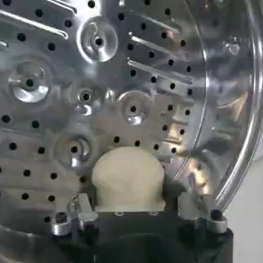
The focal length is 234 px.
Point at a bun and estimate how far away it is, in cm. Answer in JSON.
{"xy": [127, 177], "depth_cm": 19.5}
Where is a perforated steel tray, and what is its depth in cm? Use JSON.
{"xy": [25, 93], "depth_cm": 19.9}
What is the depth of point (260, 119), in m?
0.206
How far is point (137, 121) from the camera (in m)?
0.243
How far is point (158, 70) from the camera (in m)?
0.242
